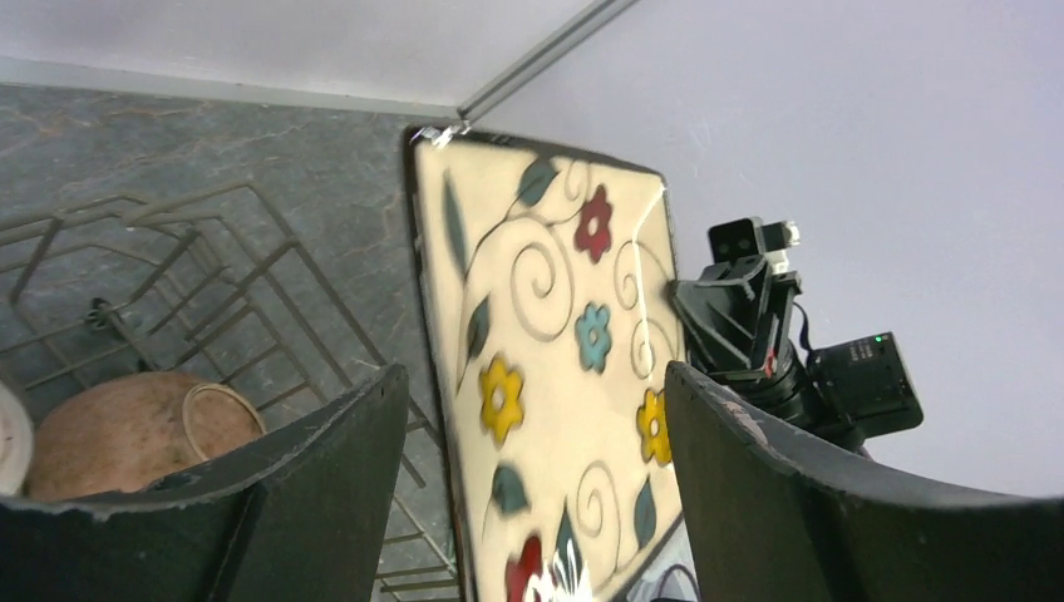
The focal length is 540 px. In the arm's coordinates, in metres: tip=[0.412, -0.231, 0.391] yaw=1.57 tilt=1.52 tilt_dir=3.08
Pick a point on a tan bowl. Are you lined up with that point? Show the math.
Tan bowl: pixel (157, 420)
Where the gripper would land, going straight down: (101, 552)
Gap right in the image ≈ -0.028 m (measured parallel to the ground, though from here the point appears right of the landing spot)
Gap up in the image ≈ 0.046 m
Image right, in the arm's axes = (cos(yaw), sin(yaw)) = (cos(1.57), sin(1.57)) = (0.001, 1.000)
Image up, in the arm's axes = (-sin(yaw), cos(yaw)) = (-1.000, 0.001)
Move = gap right × image right + gap up × image up = -0.028 × (0.001, 1.000) + 0.046 × (-1.000, 0.001) = (-0.046, -0.028) m
Goal = tip + move = (0.412, -0.231) + (-0.046, -0.028) = (0.366, -0.259) m
Distance to move = √((-0.046)² + (-0.028)²) = 0.054 m
Lined up (within 0.02 m)? 0.054 ≥ 0.02, so no
